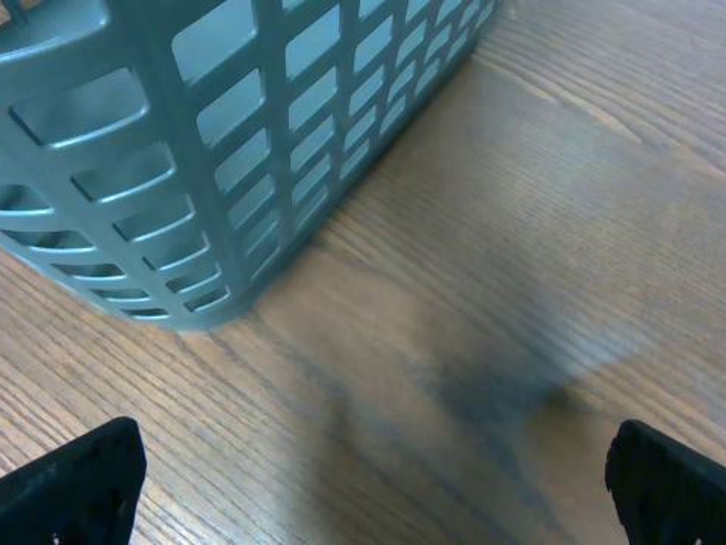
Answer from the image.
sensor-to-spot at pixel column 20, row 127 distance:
9.7 cm
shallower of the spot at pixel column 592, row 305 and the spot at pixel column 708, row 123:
the spot at pixel column 592, row 305
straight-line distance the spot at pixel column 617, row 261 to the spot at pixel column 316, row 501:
20.5 cm
